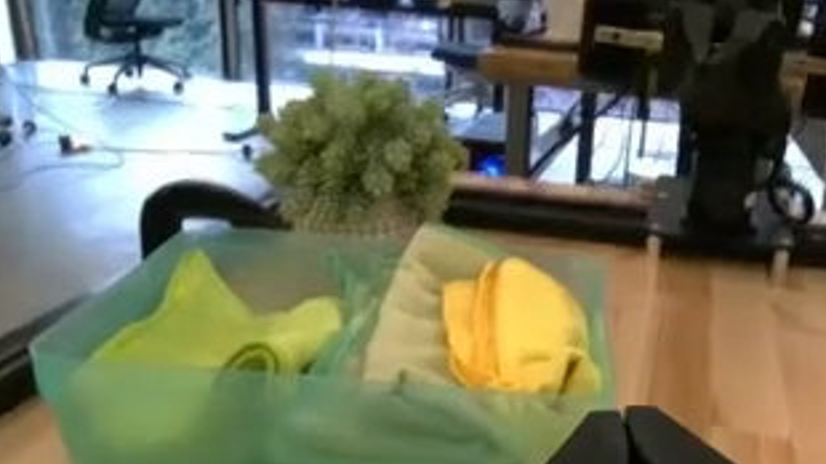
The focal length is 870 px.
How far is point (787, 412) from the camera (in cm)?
48.3
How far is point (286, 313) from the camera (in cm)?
49.7
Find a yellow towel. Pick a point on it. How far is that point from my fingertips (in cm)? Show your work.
Where the fingertips would meet: pixel (618, 448), depth ≈ 11.0 cm
Yellow towel: pixel (515, 318), depth ≈ 43.6 cm
Forward = object depth - fingertip depth = 43.6 - 11.0 = 32.6 cm
Right of the fingertips ≈ -2.1 cm
Down from the fingertips ≈ -0.8 cm
Straight-line distance = sqrt(forward^2 + right^2 + down^2) = sqrt(32.6^2 + (-2.1)^2 + (-0.8)^2) = 32.7 cm
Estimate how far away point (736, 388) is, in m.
0.51
